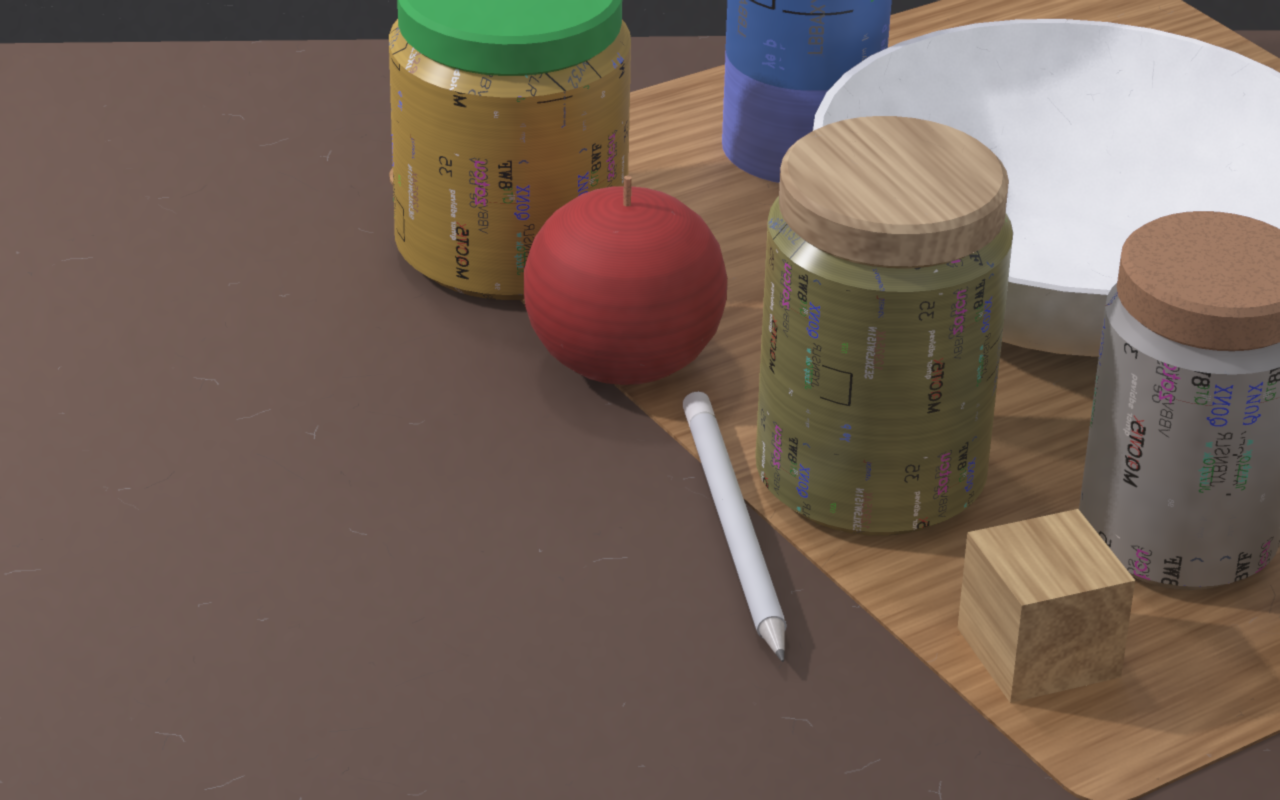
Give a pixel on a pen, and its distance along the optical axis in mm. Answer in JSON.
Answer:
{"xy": [736, 522], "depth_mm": 926}

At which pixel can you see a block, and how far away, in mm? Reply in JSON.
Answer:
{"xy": [1045, 605], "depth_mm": 854}

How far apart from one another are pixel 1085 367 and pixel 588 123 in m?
0.19

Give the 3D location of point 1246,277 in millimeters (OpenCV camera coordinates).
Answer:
(176, -36, 870)

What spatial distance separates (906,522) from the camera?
92.7 centimetres

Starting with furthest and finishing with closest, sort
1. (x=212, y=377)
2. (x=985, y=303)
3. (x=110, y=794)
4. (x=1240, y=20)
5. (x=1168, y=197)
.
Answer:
1. (x=1240, y=20)
2. (x=1168, y=197)
3. (x=212, y=377)
4. (x=985, y=303)
5. (x=110, y=794)

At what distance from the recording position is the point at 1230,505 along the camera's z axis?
892 millimetres

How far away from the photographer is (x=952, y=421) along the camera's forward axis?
2.990 ft

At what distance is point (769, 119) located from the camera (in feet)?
3.61

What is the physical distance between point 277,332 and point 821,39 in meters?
0.22

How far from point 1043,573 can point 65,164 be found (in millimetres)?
438

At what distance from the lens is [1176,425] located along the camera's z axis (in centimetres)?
87.8

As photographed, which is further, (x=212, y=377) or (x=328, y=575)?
(x=212, y=377)

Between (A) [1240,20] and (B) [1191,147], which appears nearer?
(B) [1191,147]

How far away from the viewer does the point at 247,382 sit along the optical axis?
1.00 m

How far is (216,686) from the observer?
2.862 ft

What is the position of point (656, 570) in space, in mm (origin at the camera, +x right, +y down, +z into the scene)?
(5, 52, 922)

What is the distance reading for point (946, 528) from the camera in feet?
3.08
